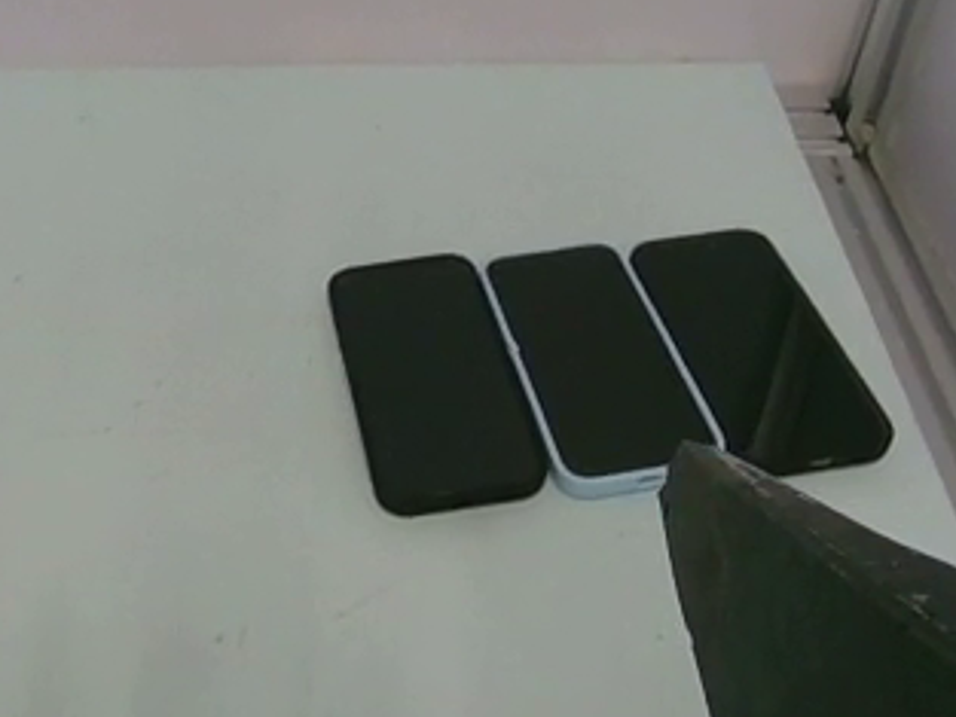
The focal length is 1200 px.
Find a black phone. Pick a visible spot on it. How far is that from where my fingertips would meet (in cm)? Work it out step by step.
Where the fingertips would meet: at (318, 473), depth ≈ 14.9 cm
Black phone: at (432, 382), depth ≈ 54.6 cm
Forward = object depth − fingertip depth = 54.6 − 14.9 = 39.7 cm
Right of the fingertips ≈ 4.8 cm
Down from the fingertips ≈ 0.4 cm
Straight-line distance = √(forward² + right² + down²) = √(39.7² + 4.8² + 0.4²) = 40.0 cm
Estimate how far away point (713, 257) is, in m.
0.602
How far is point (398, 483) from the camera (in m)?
0.507
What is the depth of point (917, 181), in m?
0.697
